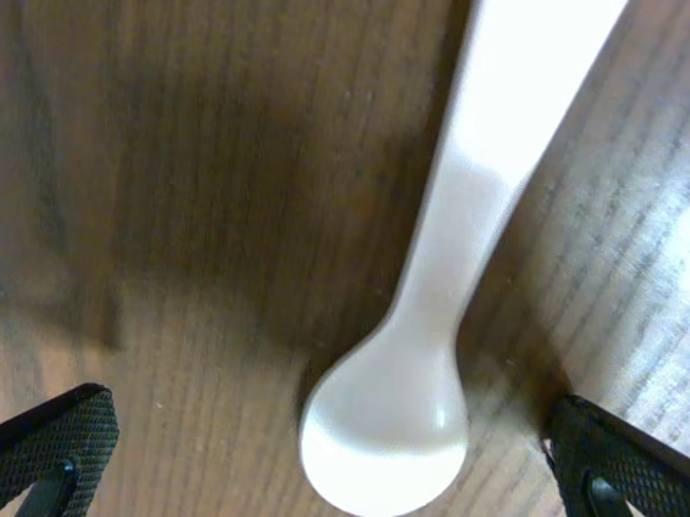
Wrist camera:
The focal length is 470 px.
The surface at (646, 145) sits 7.5cm from the camera.
The surface at (186, 374) sits 11.0cm from the camera.
The surface at (125, 463) sits 12.6cm from the camera.
